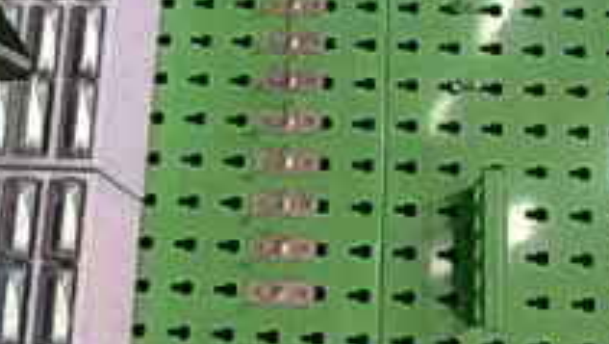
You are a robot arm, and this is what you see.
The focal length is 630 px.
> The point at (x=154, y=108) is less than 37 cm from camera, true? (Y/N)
N
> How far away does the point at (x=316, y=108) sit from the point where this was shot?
~74.7 cm
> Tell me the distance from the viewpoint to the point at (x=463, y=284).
~69.0 cm
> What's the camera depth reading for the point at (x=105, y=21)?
~61.1 cm
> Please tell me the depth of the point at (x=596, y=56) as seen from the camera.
~75.3 cm
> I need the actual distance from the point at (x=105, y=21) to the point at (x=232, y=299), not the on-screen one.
~31.9 cm
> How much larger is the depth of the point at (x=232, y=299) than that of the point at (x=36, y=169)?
~12.1 cm
